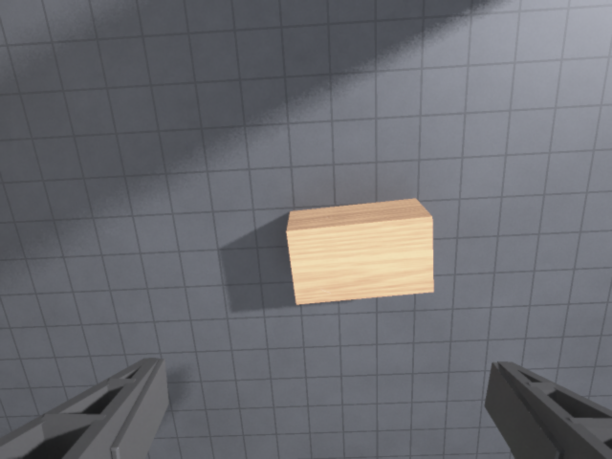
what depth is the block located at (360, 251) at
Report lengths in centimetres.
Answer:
around 19.1 cm
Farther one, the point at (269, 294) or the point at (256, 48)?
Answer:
the point at (269, 294)
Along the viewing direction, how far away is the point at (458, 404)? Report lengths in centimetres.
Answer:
around 25.7 cm
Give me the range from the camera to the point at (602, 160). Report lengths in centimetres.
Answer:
around 20.7 cm
